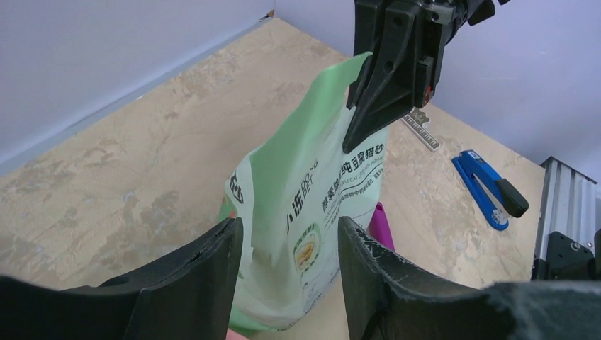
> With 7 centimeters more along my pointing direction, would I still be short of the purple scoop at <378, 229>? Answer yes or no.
yes
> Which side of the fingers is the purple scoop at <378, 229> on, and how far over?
right: 11.4 centimeters
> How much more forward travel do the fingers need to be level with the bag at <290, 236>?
2.1 centimeters
